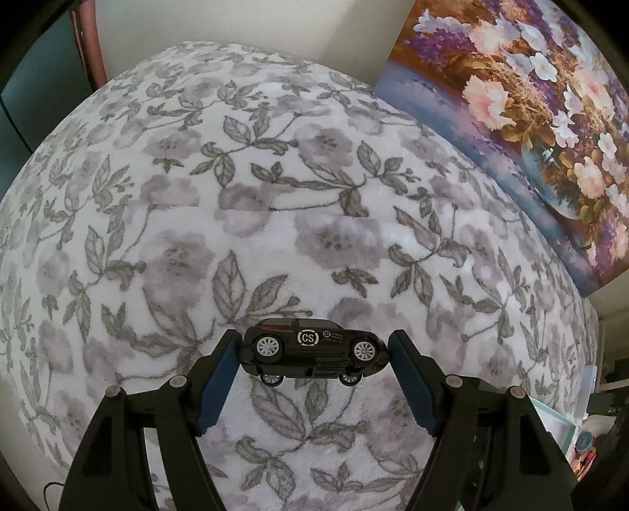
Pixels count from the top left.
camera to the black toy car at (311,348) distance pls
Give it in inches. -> About 3.9 inches.
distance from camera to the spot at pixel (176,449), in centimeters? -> Approximately 4.1 centimeters.
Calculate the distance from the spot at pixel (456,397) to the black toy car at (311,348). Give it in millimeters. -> ~63 millimeters
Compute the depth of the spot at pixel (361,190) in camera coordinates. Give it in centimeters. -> It's about 21.3 centimeters away.
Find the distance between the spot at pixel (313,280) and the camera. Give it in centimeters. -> The depth is 17.8 centimeters.
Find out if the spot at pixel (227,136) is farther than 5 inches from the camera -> Yes.
